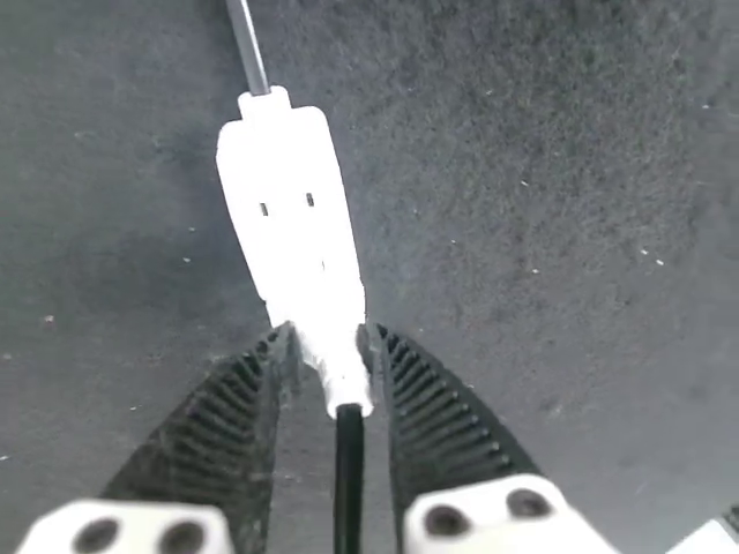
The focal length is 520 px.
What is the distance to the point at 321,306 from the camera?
135mm

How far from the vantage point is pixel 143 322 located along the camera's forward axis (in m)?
0.145

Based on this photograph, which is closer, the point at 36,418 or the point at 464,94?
the point at 464,94

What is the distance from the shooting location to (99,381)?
153mm

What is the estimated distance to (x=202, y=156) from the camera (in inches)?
4.90

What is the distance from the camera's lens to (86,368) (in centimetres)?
15.0

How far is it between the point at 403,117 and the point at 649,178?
0.075m

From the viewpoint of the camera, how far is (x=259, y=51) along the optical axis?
0.115 meters

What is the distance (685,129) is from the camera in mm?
142

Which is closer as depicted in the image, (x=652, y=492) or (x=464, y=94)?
(x=464, y=94)

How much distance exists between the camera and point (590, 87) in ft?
0.431

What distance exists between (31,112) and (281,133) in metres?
0.053

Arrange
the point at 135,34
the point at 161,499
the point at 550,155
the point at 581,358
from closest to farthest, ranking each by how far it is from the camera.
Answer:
1. the point at 161,499
2. the point at 135,34
3. the point at 550,155
4. the point at 581,358

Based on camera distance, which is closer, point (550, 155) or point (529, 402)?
point (550, 155)

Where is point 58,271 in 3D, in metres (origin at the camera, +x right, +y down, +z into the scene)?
(-0.077, 0.001, 0.133)

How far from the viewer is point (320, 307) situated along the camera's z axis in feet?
0.441

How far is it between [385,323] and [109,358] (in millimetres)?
80

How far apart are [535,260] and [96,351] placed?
0.129 meters

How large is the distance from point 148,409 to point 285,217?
81mm

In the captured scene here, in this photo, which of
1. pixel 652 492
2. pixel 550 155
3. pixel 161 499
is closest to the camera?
pixel 161 499

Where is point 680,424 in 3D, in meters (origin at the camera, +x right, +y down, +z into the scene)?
(0.129, 0.063, 0.214)

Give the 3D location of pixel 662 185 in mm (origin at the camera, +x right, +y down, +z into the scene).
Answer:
(85, -24, 150)

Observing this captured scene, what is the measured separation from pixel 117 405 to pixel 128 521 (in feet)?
0.319
